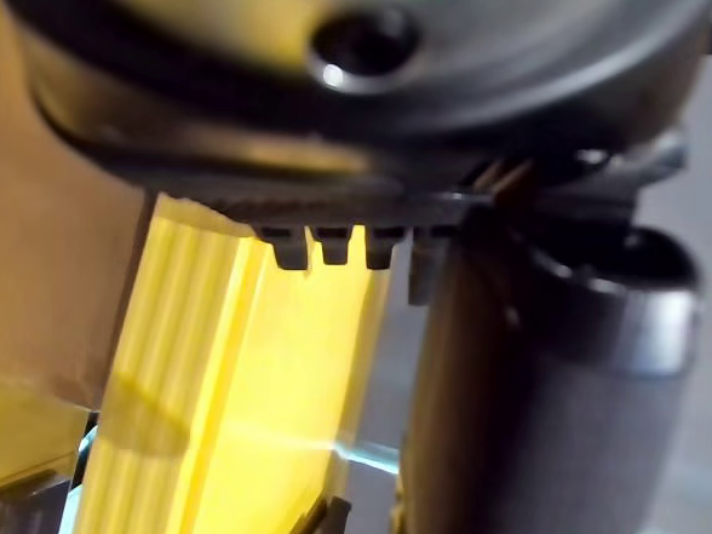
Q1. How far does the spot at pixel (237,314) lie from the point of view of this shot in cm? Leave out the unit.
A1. 14

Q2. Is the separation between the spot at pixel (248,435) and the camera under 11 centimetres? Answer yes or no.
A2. no

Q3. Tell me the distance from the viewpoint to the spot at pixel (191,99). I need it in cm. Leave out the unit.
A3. 5

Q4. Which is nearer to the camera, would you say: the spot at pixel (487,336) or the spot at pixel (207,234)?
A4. spot at pixel (487,336)

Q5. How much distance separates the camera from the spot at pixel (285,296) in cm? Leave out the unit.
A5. 18

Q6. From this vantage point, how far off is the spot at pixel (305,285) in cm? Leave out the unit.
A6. 21

